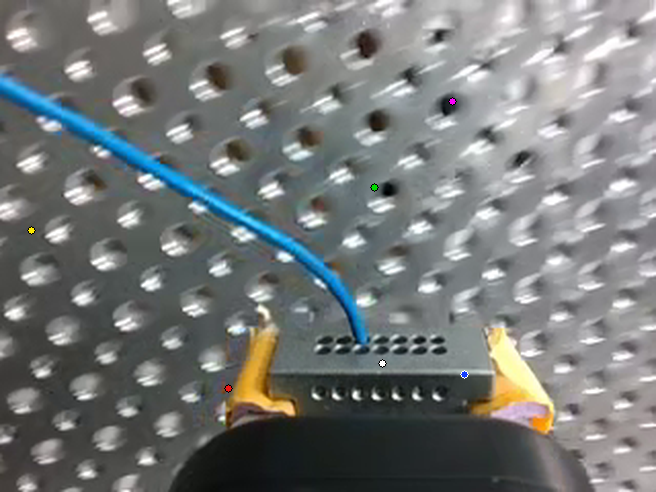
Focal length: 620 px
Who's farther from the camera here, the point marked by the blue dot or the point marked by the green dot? the point marked by the green dot
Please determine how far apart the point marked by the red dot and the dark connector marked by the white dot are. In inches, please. 3.9 inches
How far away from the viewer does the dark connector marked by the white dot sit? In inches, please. 4.4 inches
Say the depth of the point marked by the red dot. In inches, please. 7.8 inches
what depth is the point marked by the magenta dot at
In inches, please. 6.7 inches
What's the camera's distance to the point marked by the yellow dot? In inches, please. 7.0 inches
